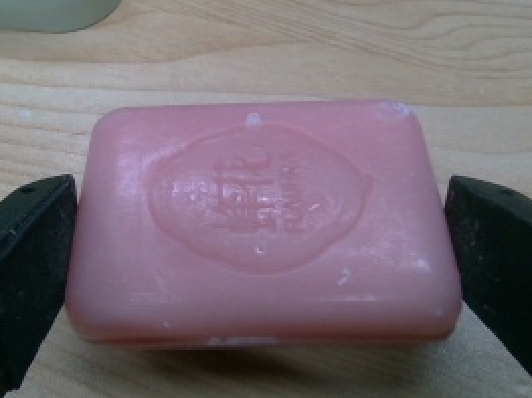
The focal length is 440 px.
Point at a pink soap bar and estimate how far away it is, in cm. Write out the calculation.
Pixel: (261, 237)
Endpoints: (78, 229), (444, 220)
Span in pixels = √((444 − 78)² + (229 − 220)²) = 366 px
Actual span ≈ 6.7 cm
Distance = focal length × actual span / span in pixels = 440 × 6.7 / 366 = 8.1 cm
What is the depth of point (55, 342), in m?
0.105
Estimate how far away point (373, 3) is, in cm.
15.4
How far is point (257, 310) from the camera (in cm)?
7.2
